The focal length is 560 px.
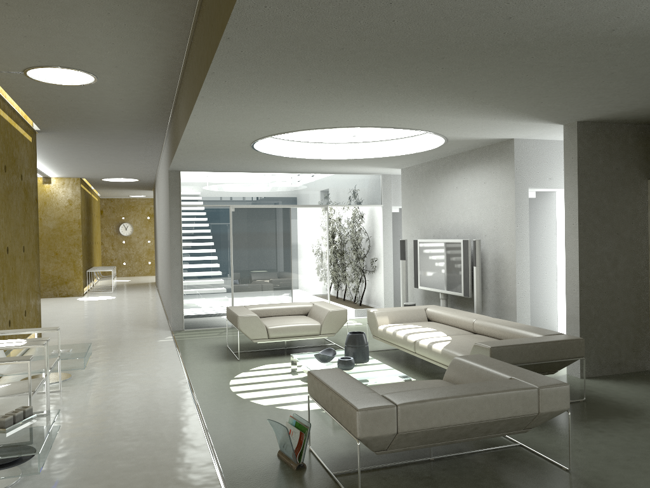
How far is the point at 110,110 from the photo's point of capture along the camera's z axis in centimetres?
762

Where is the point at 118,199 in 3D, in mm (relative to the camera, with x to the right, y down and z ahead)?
(-8585, -1833, 23391)

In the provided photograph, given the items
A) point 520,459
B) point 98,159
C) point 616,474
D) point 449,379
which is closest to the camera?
point 616,474

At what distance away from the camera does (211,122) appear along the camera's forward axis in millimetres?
5581

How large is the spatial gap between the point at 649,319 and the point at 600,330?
0.69 m

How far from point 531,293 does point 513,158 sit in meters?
1.73

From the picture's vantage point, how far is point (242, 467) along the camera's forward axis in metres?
3.81

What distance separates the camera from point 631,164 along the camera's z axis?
6126 mm

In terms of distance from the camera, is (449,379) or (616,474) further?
(449,379)

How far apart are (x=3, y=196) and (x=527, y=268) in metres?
6.44

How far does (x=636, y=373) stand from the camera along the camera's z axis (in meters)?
6.10

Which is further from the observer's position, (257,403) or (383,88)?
(257,403)

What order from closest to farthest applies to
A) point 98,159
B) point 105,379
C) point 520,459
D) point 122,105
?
point 520,459, point 105,379, point 122,105, point 98,159

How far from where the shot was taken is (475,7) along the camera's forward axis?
2.87 metres

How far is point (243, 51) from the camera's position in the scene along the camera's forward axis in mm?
3478

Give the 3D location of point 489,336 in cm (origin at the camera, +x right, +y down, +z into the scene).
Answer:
(178, 100, 612)

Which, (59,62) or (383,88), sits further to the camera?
(59,62)

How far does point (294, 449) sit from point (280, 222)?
648 cm

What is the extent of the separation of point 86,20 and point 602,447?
5.08m

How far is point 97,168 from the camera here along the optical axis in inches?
537

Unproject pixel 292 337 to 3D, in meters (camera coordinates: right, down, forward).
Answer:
(-0.42, 1.21, 7.31)

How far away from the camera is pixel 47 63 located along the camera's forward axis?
5.53 metres

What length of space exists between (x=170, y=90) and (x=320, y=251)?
4465 mm
